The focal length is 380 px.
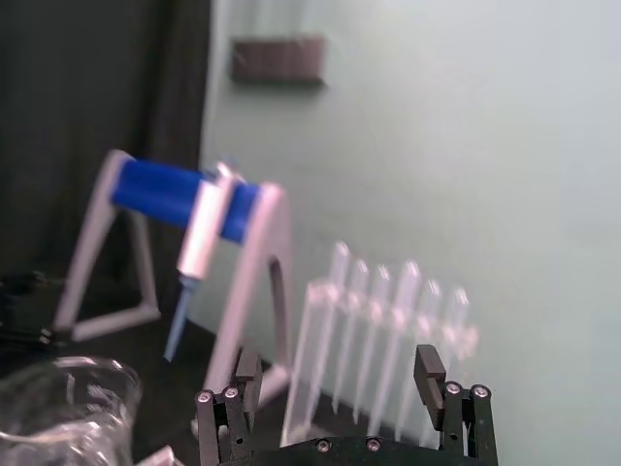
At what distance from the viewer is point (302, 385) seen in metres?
0.398

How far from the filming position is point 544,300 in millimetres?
624

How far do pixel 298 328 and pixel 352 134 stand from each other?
18.34 inches

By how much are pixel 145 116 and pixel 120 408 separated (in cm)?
76.5

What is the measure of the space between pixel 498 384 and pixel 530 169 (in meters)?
0.382

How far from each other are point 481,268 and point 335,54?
20.30 inches

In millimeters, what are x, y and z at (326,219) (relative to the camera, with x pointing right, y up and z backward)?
(37, 31, -843)

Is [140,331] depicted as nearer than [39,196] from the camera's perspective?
Yes

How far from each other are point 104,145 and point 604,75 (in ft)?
3.081

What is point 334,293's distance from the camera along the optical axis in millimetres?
372

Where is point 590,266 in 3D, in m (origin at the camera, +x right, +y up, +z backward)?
(0.434, -0.051, -0.586)

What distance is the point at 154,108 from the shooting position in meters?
0.911

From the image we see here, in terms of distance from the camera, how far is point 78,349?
530 millimetres

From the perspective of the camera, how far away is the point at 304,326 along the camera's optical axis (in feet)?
1.246

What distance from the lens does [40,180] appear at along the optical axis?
30.52 inches

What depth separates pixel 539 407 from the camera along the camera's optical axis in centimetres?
64.6

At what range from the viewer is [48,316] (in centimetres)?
60.1

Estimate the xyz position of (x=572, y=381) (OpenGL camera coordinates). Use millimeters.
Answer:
(428, -239, -615)

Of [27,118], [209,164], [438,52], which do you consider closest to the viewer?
[438,52]

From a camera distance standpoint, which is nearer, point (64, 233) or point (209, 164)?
point (64, 233)

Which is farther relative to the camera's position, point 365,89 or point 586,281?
point 365,89

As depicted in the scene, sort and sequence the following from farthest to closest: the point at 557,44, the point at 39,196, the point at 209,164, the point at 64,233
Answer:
the point at 209,164
the point at 64,233
the point at 39,196
the point at 557,44

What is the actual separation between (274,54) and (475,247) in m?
0.604
